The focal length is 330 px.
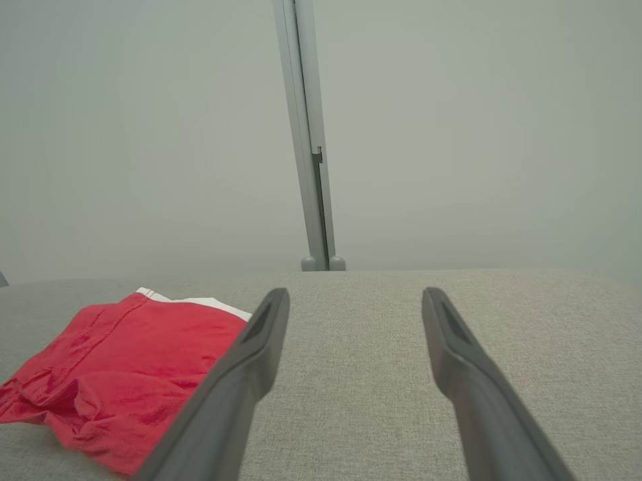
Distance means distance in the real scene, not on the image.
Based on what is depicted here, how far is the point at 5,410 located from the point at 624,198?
0.992m

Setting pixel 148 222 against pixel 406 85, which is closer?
pixel 406 85

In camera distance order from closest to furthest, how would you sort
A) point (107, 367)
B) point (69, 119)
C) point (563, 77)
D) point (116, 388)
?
point (116, 388)
point (107, 367)
point (563, 77)
point (69, 119)

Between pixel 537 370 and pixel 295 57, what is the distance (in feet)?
2.196

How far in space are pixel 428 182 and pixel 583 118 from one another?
316 millimetres

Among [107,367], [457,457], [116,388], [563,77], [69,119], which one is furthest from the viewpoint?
[69,119]

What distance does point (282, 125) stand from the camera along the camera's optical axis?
0.730 meters

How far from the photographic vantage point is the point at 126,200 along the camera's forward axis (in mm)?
868

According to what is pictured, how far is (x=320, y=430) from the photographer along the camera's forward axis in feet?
0.790

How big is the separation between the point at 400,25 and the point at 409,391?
63.3 cm

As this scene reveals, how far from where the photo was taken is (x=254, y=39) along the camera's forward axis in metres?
0.673

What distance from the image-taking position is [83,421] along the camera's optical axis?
0.748 ft

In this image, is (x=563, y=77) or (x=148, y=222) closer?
(x=563, y=77)

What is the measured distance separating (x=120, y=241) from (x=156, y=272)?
118mm

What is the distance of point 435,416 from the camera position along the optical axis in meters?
0.240

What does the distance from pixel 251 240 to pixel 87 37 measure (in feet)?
1.733

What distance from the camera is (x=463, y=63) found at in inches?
24.50

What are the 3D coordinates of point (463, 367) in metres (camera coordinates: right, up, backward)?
(0.034, -0.030, -0.074)

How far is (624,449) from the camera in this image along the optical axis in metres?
0.197

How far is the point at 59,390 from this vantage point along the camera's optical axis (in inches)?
9.39

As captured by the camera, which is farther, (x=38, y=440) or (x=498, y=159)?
(x=498, y=159)

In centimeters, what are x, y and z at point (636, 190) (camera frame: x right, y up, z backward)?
(66.5, 11.0, -64.0)

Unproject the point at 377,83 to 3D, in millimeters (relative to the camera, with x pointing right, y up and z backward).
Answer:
(111, 308, -665)
